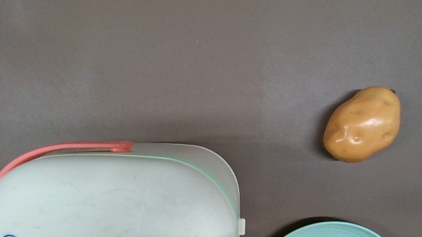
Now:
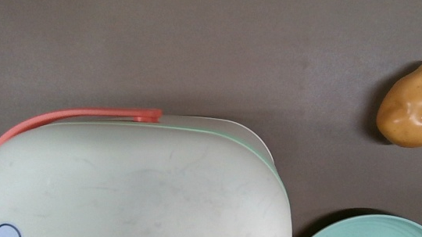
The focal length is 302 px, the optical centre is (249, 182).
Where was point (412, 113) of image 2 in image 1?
[348, 134]
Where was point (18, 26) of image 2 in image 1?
[18, 72]
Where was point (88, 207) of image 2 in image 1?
[72, 219]
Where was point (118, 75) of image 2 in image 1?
[103, 110]
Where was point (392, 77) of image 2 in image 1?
[336, 104]
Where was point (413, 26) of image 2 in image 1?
[349, 61]
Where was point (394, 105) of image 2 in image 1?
[334, 128]
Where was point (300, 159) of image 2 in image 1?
[263, 176]
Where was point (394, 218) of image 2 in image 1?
[348, 224]
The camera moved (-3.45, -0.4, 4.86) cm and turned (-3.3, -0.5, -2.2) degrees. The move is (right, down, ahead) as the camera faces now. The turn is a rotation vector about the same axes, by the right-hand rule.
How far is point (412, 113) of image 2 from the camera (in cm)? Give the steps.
In image 1: (348, 134)
Lens distortion: small
With the camera's turn undone = (348, 134) rotated by (3.3, 0.5, 2.2) degrees = (354, 120)
Shift in x = 354 - 412 = -58 px
Pixels from centre = 354 - 249 = 105 px
Depth = (focal length * move right - pixels from centre * move ahead) / shift = (302 * (-3.45) - 105 * 4.86) / (-58) = (-1041.9 - 510.3) / (-58) = -1552.2 / (-58) = 26.8 cm
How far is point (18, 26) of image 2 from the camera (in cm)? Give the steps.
In image 1: (18, 72)
Lens distortion: small
With the camera's turn undone = (18, 72) rotated by (3.3, 0.5, 2.2) degrees = (21, 44)
Shift in y = 44 - 26 = 18 px
Pixels from centre = 44 - 182 = -138 px
Depth = (focal length * move down - pixels from centre * move ahead) / shift = (302 * (-0.4) - (-138) * 4.86) / 18 = (-120.8 - (-670.68)) / 18 = 549.88 / 18 = 30.5 cm
